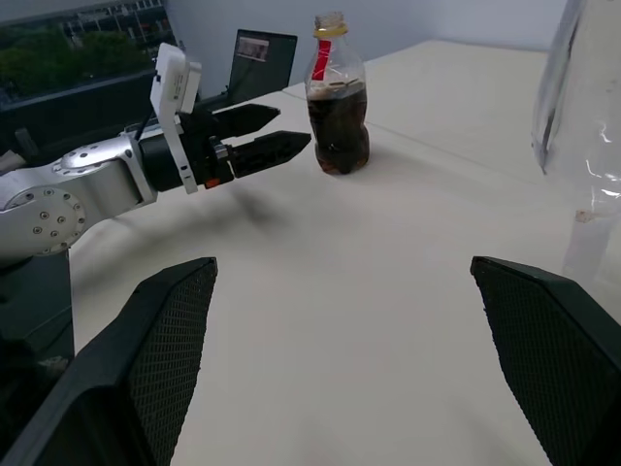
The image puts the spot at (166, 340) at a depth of 68 millimetres.
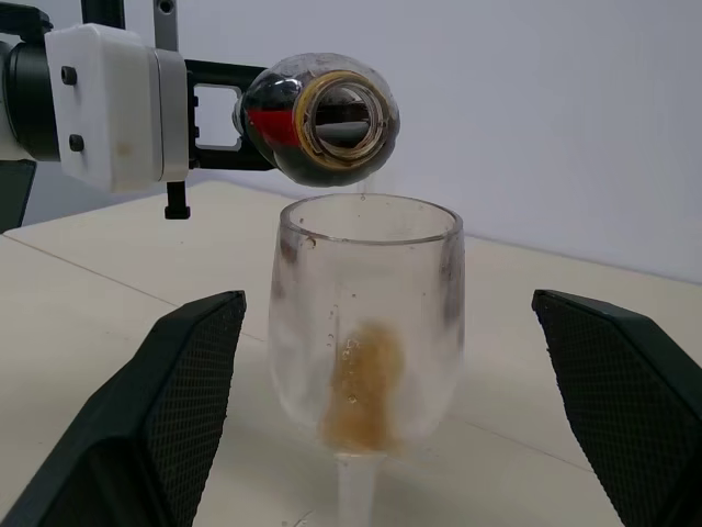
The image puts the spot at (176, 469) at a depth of 64 millimetres.
